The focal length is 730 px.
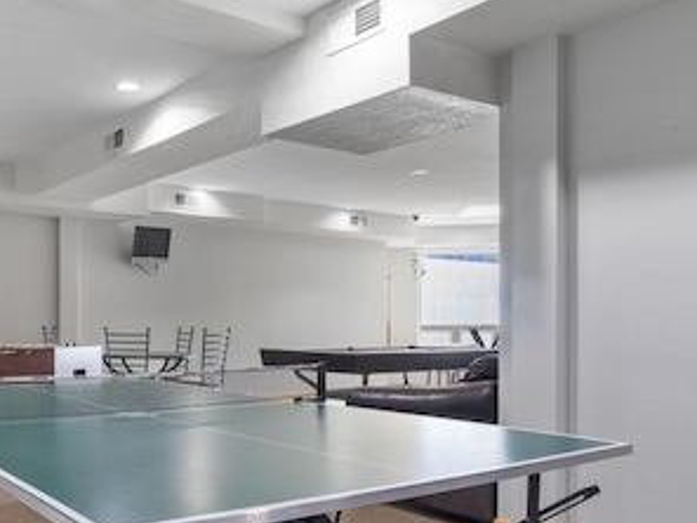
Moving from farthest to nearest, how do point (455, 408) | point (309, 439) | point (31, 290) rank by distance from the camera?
point (31, 290)
point (455, 408)
point (309, 439)

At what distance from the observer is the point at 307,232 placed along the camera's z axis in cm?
1055

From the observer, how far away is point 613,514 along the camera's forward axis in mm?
3509

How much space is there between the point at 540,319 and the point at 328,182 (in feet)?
16.7

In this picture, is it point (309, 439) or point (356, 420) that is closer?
point (309, 439)

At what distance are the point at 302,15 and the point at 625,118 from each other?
1.64 m

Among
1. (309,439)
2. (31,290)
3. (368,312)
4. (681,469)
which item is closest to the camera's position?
(309,439)

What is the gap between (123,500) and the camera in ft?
4.09

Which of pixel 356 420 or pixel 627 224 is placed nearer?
pixel 356 420

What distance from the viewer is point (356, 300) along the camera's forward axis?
11748 mm

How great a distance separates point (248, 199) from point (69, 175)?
11.0 feet

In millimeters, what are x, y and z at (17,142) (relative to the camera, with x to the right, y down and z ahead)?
(-3007, -1094, 6245)

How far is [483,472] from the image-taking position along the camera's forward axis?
1.64 m

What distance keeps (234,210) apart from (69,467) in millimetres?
7883

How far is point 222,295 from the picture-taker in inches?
395

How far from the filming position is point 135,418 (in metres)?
2.32

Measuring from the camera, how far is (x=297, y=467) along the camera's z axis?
1632 mm

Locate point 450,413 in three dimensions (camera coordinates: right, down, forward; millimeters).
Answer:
(530, 833, 4121)

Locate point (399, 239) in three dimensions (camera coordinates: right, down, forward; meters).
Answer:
(0.71, -0.34, 11.79)

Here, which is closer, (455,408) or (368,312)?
(455,408)

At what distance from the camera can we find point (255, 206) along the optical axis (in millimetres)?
9521

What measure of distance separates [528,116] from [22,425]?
284cm

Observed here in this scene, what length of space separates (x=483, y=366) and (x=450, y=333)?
25.5ft
